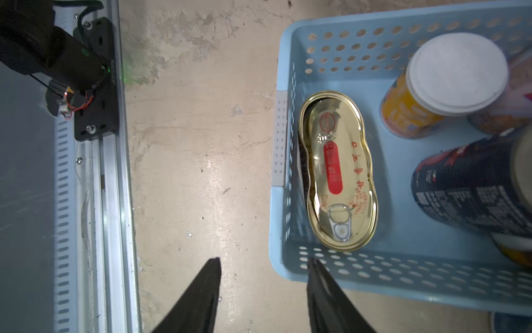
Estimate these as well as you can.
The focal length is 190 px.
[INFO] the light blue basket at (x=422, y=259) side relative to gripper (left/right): Right.
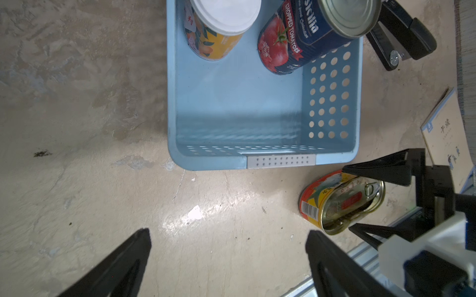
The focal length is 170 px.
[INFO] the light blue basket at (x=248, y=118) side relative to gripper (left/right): Right.
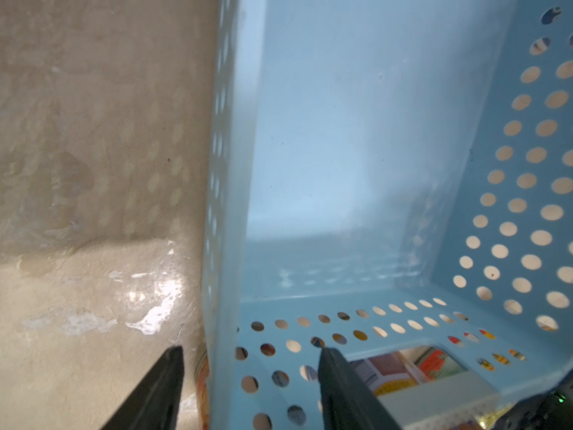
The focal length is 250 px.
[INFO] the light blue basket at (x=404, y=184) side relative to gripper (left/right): Right.
